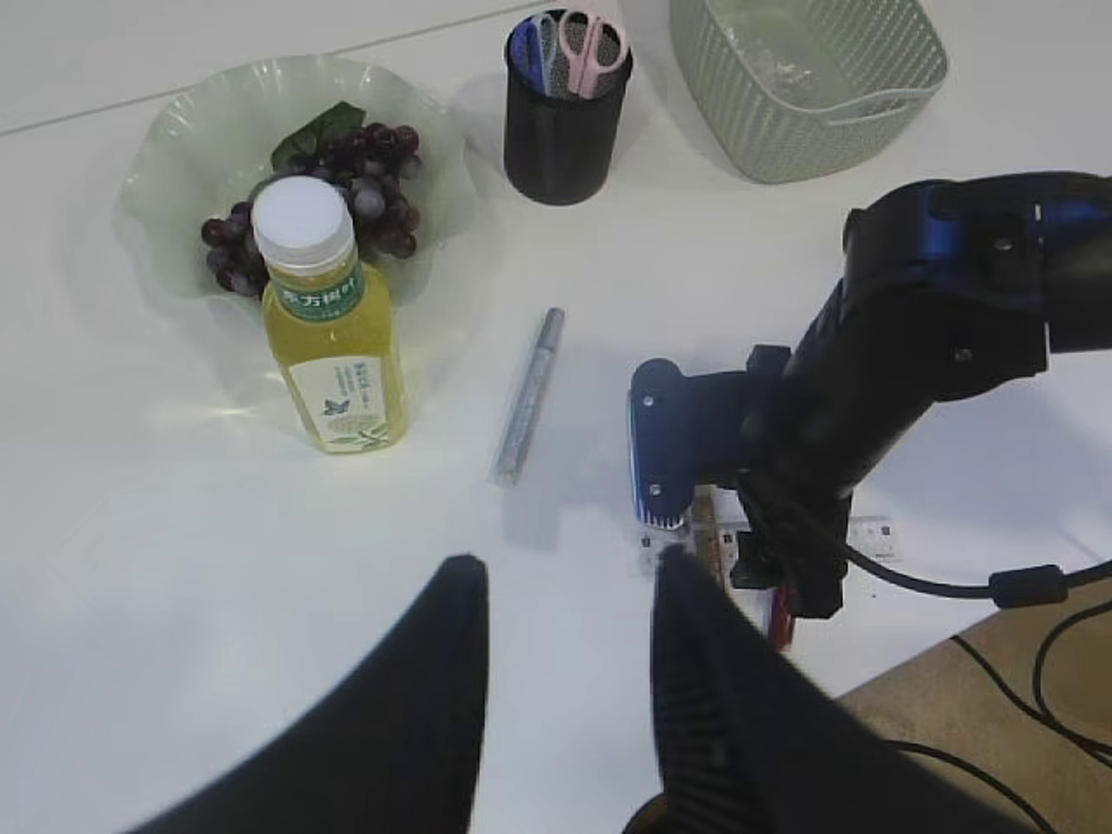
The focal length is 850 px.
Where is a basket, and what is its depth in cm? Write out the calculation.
Pixel: (808, 89)
Edges: (688, 92), (935, 92)
Size in pixels = 935 - 688 = 247 px
True size: about 17.9 cm
Distance = focal length * true size / size in pixels = 850 * 17.9 / 247 = 61.6 cm
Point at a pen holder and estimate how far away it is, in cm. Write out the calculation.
Pixel: (565, 122)
Edges: (507, 105), (621, 108)
Size in pixels = sqrt((621 - 507)^2 + (108 - 105)^2) = 114 px
True size: about 7.6 cm
Distance = focal length * true size / size in pixels = 850 * 7.6 / 114 = 56.7 cm
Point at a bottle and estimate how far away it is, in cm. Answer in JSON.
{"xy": [332, 332], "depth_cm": 40.7}
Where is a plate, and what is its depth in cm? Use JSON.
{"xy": [176, 141], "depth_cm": 55.7}
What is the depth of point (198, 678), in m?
0.47
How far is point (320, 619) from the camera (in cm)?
48.5
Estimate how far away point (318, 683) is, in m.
0.47
